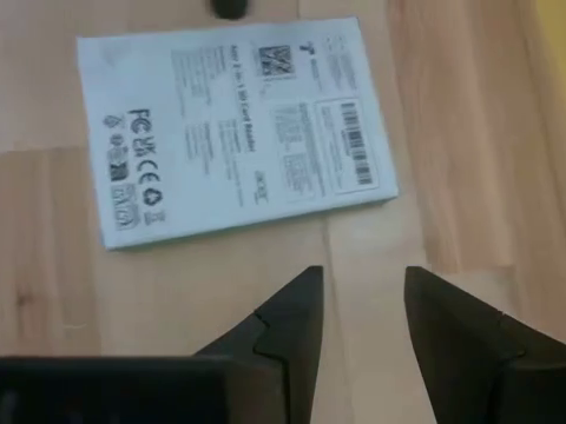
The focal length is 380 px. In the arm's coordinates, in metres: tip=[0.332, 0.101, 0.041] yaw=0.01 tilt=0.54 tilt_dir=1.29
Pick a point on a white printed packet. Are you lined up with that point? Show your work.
White printed packet: pixel (239, 139)
Spot straight below the gripper: (331, 277)
Error right in the image ≈ -0.040 m
Error up in the image ≈ 0.054 m
Image right, in the arm's axes = (cos(yaw), sin(yaw)) = (cos(0.01), sin(0.01)) = (1.000, 0.010)
Image up, in the arm's axes = (-sin(yaw), cos(yaw)) = (-0.010, 1.000)
Move = error right * image right + error up * image up = -0.040 * (1.000, 0.010) + 0.054 * (-0.010, 1.000) = (-0.041, 0.054) m
New position = tip + move = (0.332, 0.101) + (-0.041, 0.054) = (0.291, 0.155) m
Length of the move = sqrt((-0.041)^2 + 0.054^2) = 0.068 m
Lined up (within 0.02 m)? 0.068 >= 0.02, so no
